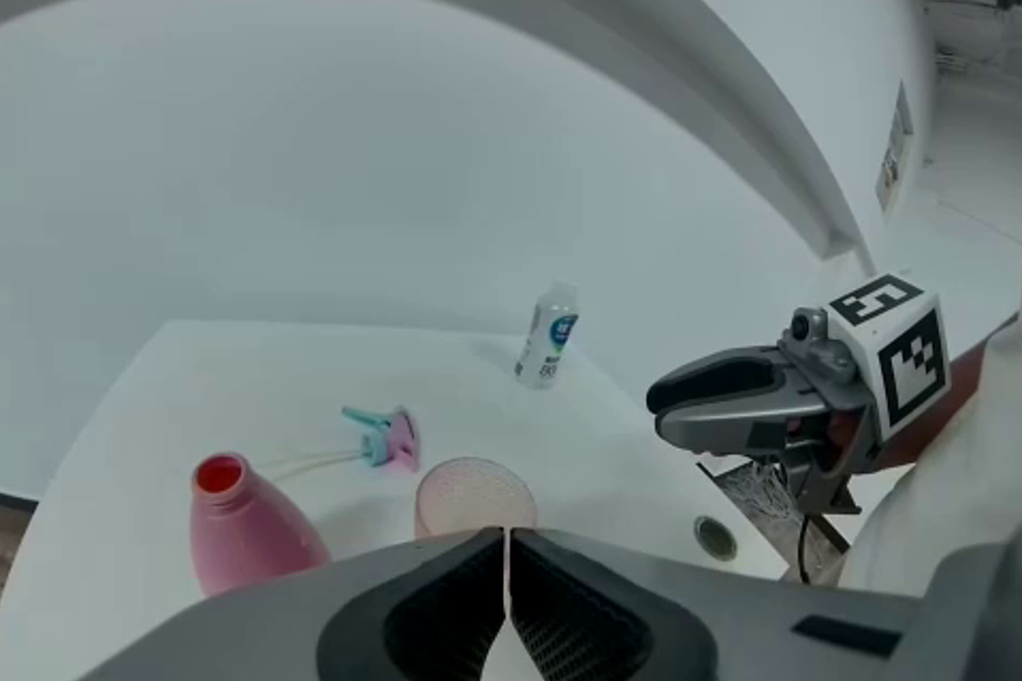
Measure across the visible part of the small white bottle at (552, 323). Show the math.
Actual size ≈ 16.5 cm
Edges: (532, 384), (565, 285)
Size in pixels = √((565 − 532)² + (384 − 285)²) = 104 px
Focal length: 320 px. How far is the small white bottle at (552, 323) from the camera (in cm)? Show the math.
Depth = focal length × actual size ÷ size in pixels = 320 × 16.5 ÷ 104 = 50.8 cm
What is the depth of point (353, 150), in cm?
43.1
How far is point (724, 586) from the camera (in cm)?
6.5
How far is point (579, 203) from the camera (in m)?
0.621
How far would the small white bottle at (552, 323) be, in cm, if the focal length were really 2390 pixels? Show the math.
Depth = focal length × actual size ÷ size in pixels = 2390 × 16.5 ÷ 104 = 379.2 cm
